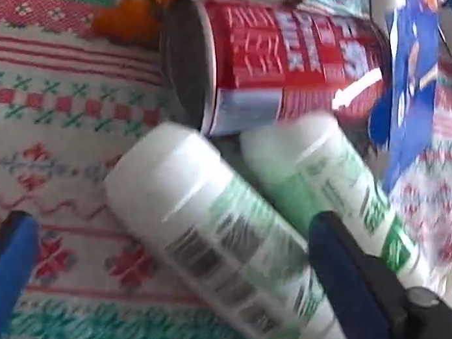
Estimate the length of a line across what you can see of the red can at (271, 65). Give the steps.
Physical span ~ 3.8 cm
Opposite edges: (268, 121), (275, 6)
Span in the image = sqrt((275 - 268)**2 + (121 - 6)**2) = 115 px
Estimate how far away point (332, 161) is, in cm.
13.0
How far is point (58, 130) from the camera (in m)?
0.141
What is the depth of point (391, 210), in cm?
13.0
